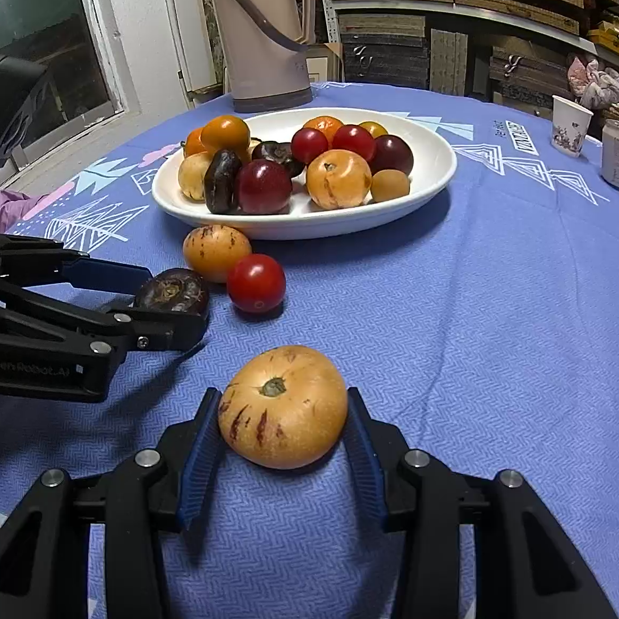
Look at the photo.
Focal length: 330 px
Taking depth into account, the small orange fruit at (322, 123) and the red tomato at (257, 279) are 6.8 in apart.
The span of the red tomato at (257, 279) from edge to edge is 1.2 in.
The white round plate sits 8.9 in from the camera.
